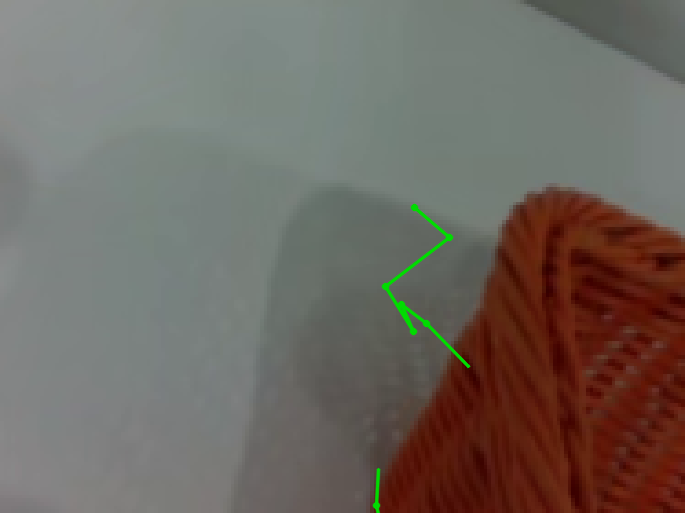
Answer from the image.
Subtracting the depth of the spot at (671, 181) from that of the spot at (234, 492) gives -148 millimeters.
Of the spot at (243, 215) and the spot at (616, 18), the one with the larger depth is the spot at (616, 18).
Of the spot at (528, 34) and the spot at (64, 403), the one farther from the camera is the spot at (528, 34).
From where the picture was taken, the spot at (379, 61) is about 371 millimeters away.
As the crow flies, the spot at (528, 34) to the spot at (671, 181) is 80 millimeters.
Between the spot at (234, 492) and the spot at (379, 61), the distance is 163 millimeters.
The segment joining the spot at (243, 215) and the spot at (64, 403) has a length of 81 millimeters.
